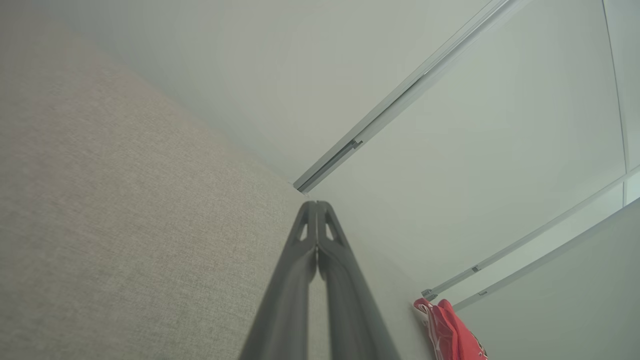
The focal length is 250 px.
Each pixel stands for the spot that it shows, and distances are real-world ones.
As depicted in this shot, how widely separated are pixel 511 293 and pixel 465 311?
0.218 meters

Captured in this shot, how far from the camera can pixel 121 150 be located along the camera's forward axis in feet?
0.742

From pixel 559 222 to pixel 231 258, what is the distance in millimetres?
1342

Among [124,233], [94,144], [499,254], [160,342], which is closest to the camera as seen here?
[160,342]

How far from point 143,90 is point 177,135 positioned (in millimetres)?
86

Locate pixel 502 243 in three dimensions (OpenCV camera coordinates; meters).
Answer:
(0.870, 0.254, 1.140)

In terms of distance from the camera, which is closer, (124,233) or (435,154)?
(124,233)

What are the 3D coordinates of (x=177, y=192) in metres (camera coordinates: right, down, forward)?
(-0.145, 0.002, 0.245)

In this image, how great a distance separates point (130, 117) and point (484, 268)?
1.476m

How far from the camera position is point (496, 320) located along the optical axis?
1.025 m

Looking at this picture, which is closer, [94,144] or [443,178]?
[94,144]

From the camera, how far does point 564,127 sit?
2.712 ft

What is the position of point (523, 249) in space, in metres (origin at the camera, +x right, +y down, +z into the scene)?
(0.922, 0.269, 1.074)

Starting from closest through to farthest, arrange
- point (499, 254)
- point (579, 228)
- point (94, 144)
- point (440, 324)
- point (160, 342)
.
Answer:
1. point (160, 342)
2. point (94, 144)
3. point (440, 324)
4. point (579, 228)
5. point (499, 254)

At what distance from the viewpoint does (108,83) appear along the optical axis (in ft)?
0.908

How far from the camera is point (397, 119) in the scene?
0.748 metres

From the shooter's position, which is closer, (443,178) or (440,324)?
(440,324)

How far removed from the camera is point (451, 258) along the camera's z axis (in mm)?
1152

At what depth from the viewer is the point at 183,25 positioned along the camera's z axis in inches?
20.96

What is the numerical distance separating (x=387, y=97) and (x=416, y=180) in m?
0.329

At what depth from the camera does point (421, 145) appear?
0.806 metres

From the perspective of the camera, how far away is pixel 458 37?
0.637 metres

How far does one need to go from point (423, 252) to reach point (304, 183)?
67.1cm
